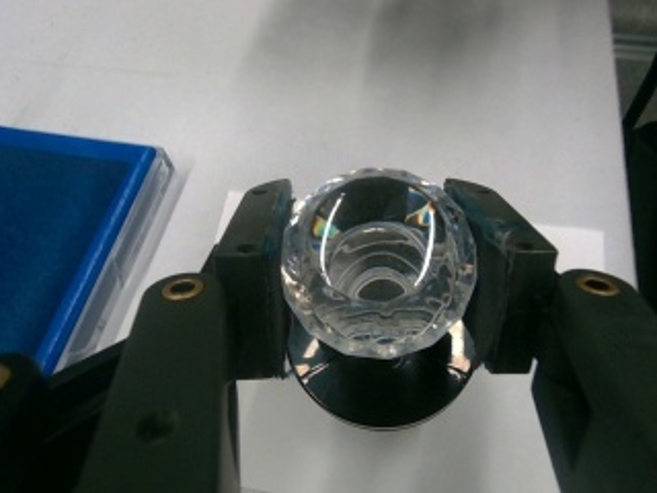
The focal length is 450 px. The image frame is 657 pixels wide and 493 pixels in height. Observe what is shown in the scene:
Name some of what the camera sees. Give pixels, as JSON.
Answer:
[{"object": "clear faceted crystal knob", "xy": [378, 263]}]

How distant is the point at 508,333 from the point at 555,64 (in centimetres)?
17.3

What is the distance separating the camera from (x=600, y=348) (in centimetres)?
6.2

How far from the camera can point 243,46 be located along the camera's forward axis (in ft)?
0.744

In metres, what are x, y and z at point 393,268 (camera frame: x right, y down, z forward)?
(0.015, 0.005, 0.101)

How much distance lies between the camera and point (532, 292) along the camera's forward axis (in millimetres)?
82

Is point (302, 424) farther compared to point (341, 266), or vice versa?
point (302, 424)

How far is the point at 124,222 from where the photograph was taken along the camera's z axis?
16.9 cm

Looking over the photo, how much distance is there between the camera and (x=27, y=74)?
23.0 centimetres

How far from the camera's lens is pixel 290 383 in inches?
5.91

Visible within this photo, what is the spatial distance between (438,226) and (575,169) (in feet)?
0.369

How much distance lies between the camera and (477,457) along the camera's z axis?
0.135 metres

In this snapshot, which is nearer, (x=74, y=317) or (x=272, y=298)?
(x=272, y=298)

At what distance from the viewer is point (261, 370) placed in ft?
0.291

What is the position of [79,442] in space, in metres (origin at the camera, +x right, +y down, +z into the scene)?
(-0.037, 0.029, 0.067)

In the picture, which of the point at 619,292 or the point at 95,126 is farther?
the point at 95,126
